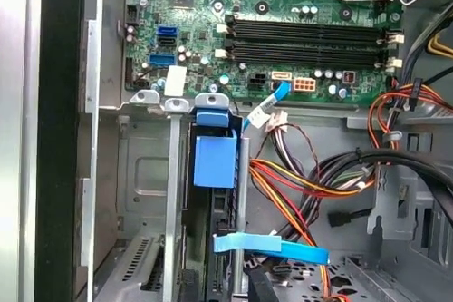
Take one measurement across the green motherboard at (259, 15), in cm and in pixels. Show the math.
Actual span ≈ 24.1 cm
Endpoints: (126, 15), (400, 15)
Apparent span = 400 − 126 = 274 px
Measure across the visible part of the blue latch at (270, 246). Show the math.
Actual span ≈ 6.1 cm
Endpoints: (214, 240), (328, 253)
Apparent span = √((328 − 214)² + (253 − 240)²) = 115 px
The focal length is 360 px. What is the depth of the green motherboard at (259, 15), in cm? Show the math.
Distance = focal length × actual span / apparent span = 360 × 24.1 / 274 = 31.7 cm
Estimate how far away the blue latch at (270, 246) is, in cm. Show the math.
Distance = focal length × actual span / apparent span = 360 × 6.1 / 115 = 19.1 cm
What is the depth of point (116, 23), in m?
0.288
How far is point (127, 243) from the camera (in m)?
0.336
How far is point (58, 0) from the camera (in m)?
0.163
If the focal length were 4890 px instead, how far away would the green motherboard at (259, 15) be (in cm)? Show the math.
Distance = focal length × actual span / apparent span = 4890 × 24.1 / 274 = 430.1 cm
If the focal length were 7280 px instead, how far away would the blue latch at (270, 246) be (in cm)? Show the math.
Distance = focal length × actual span / apparent span = 7280 × 6.1 / 115 = 386.2 cm
